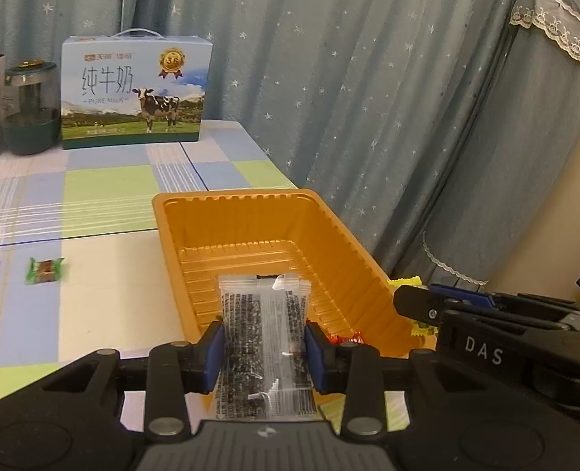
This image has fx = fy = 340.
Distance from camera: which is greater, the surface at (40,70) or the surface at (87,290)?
The surface at (40,70) is farther.
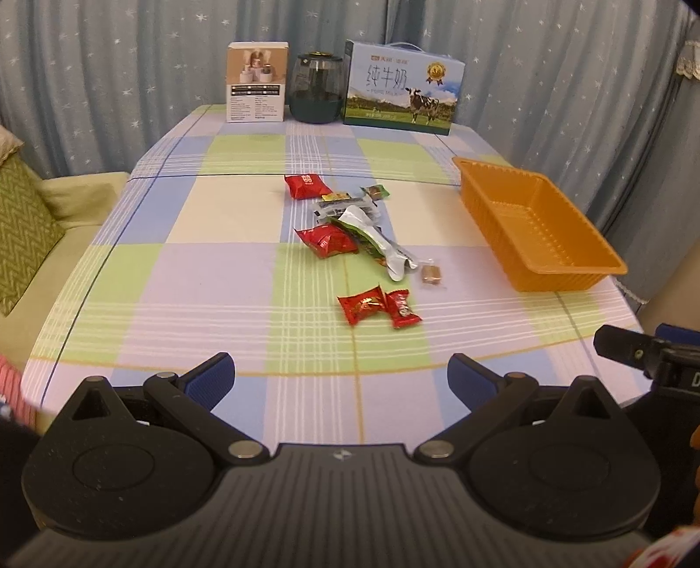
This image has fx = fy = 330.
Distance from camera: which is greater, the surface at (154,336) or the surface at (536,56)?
The surface at (536,56) is farther.
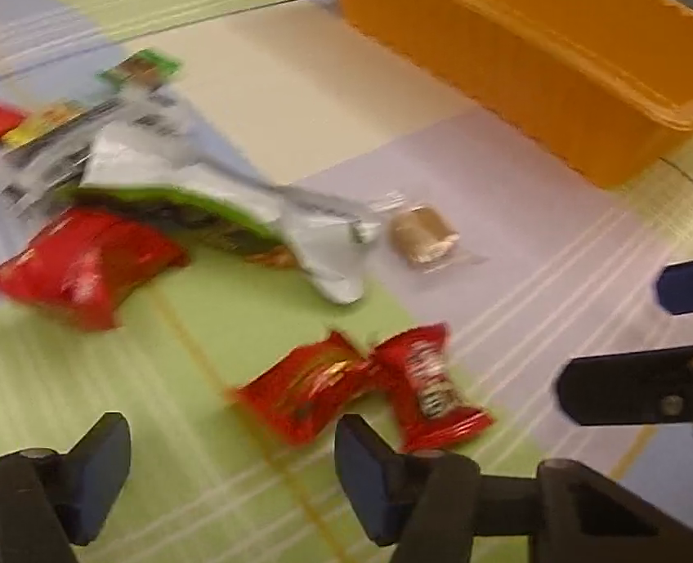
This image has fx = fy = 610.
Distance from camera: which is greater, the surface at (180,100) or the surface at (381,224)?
The surface at (180,100) is farther.
